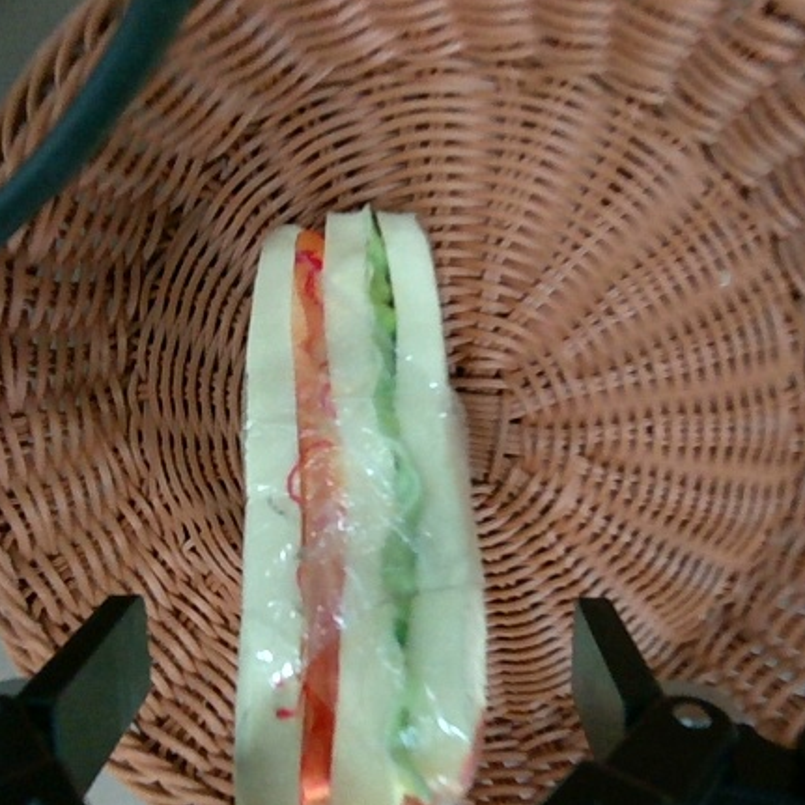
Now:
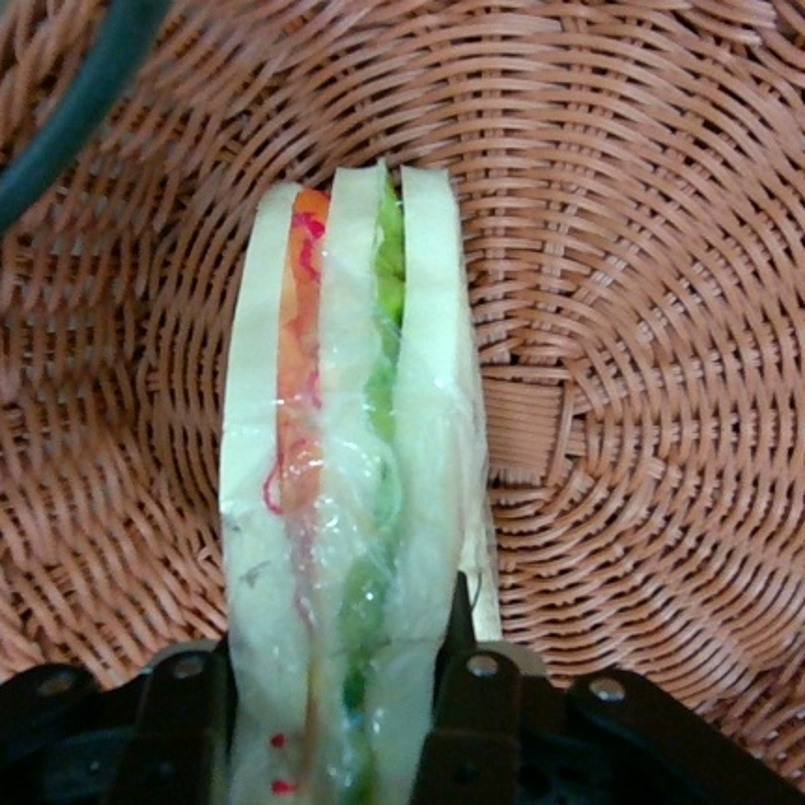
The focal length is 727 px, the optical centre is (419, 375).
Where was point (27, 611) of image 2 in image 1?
[31, 595]
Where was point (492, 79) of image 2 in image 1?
[437, 130]
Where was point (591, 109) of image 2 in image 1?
[522, 156]
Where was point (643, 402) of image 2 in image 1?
[569, 408]
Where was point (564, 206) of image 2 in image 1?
[500, 239]
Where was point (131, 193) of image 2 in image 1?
[124, 227]
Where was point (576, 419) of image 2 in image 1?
[512, 423]
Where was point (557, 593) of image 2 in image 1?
[500, 575]
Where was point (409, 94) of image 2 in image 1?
[367, 142]
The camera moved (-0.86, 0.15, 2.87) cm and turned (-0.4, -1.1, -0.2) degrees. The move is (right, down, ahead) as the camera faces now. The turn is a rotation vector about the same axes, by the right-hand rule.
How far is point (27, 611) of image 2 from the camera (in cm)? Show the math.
In image 1: (31, 595)
Lens distortion: small
With the camera's turn undone = (31, 595) rotated by (0.4, 1.1, 0.2) degrees = (49, 586)
Disparity in y = 586 − 611 = -25 px
Pixels from centre = 586 − 375 = 211 px
Depth = (focal length × move down − pixels from centre × move ahead) ÷ disparity = (727 × 0.15 − 211 × 2.87) ÷ (-25) = (109.05 − 605.57) ÷ (-25) = -496.52 ÷ (-25) = 19.9 cm
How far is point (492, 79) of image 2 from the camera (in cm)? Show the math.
In image 1: (437, 130)
Lens distortion: small
With the camera's turn undone = (437, 130) rotated by (0.4, 1.1, 0.2) degrees = (452, 124)
Disparity in y = 124 − 79 = 45 px
Pixels from centre = 124 − 375 = -251 px
Depth = (focal length × move down − pixels from centre × move ahead) ÷ disparity = (727 × 0.15 − (-251) × 2.87) ÷ 45 = (109.05 − (-720.37)) ÷ 45 = 829.42 ÷ 45 = 18.4 cm
